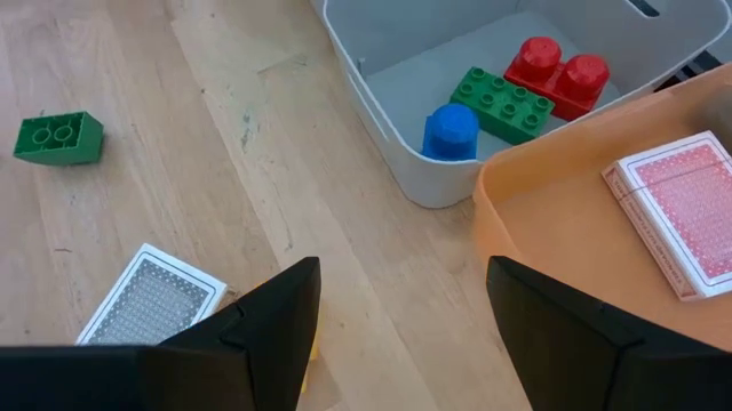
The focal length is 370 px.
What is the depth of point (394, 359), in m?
0.216
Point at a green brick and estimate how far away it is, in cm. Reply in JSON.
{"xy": [511, 110], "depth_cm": 24.8}
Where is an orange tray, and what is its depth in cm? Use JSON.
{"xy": [553, 223], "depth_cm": 23.7}
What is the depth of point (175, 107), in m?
0.295
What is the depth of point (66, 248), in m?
0.256
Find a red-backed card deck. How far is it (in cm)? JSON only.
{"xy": [669, 182], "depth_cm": 22.2}
